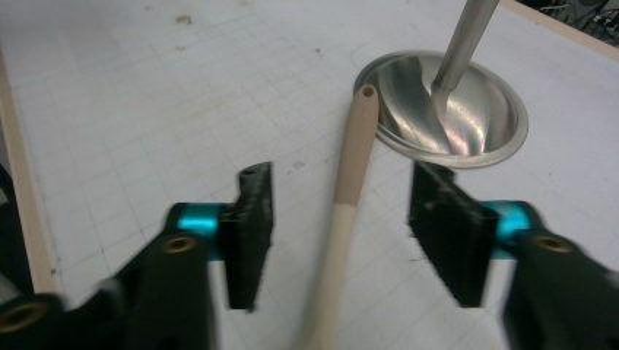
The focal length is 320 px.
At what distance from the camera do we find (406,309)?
0.572ft

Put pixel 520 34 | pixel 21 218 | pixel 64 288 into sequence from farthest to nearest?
pixel 520 34 → pixel 21 218 → pixel 64 288

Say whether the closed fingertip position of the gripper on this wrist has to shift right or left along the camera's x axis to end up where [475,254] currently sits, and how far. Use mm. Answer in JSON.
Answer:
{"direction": "right", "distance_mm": 28}

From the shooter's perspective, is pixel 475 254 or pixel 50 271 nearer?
pixel 475 254

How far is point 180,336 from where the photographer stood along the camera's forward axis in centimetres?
4.8

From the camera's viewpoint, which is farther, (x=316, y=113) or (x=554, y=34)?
(x=554, y=34)

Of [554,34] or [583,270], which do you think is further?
[554,34]

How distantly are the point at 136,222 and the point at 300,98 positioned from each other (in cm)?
15.8

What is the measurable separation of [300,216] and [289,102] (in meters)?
0.11

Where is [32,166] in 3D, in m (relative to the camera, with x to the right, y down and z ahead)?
(-0.200, -0.005, 0.227)

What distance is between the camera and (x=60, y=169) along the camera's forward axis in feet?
0.74

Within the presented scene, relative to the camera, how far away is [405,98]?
0.27 meters

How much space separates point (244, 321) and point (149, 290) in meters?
0.13

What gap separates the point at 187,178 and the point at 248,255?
16.6 centimetres

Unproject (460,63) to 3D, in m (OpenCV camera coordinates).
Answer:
(0.115, -0.085, 0.241)

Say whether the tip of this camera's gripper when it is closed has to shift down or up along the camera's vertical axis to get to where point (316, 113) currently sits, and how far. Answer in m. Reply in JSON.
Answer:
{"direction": "up", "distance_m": 0.058}

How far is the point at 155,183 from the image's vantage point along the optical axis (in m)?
0.22

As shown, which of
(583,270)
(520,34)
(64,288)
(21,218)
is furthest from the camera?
(520,34)

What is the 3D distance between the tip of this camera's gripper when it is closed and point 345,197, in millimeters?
92

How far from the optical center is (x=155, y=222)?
20.3 cm

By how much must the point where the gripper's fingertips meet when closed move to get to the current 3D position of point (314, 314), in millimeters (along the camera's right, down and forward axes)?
(-6, 69, 59)

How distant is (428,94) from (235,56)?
0.18 meters

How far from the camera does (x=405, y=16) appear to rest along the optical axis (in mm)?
362

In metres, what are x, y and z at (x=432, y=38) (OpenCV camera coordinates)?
(0.131, -0.144, 0.335)

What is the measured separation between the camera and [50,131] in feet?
0.81

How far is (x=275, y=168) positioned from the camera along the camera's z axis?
23.0 centimetres

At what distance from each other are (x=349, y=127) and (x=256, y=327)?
146 mm
